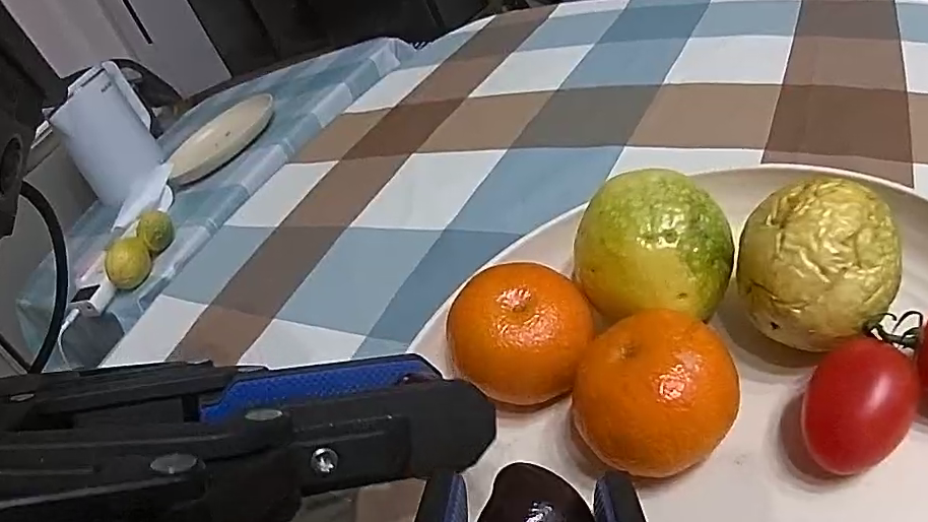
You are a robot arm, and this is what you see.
Prompt: Which side of centre would the orange at pixel column 659, row 383 appear on in a copy of this photo wrongly mirrored left-to-right twice, left or right?
Response: right

Prompt: Suppose the picture is mirrored top-to-bottom. Is the orange at pixel column 659, row 383 then to the left or right of the tomato at pixel column 862, row 392?
Response: left

Prompt: Suppose the tomato at pixel column 862, row 392 gets nudged to the right in the picture; would it end up more centred?
Response: no

